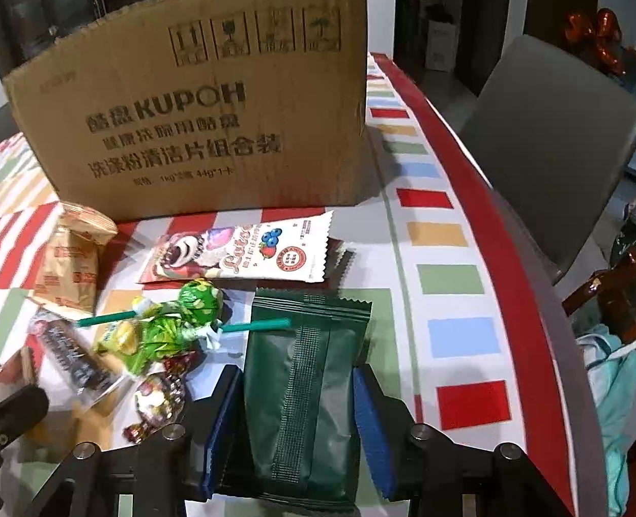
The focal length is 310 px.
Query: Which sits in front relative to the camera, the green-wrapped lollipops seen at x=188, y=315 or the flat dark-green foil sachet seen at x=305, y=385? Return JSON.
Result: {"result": "flat dark-green foil sachet"}
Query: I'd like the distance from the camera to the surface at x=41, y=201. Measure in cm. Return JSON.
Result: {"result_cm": 25}
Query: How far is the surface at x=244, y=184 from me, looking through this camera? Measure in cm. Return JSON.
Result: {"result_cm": 19}
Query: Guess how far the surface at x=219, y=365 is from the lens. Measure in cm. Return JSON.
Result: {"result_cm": 14}
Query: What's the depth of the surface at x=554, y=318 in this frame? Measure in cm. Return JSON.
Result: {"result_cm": 15}
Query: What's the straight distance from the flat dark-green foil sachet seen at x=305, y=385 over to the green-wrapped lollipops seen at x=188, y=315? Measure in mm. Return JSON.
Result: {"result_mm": 69}
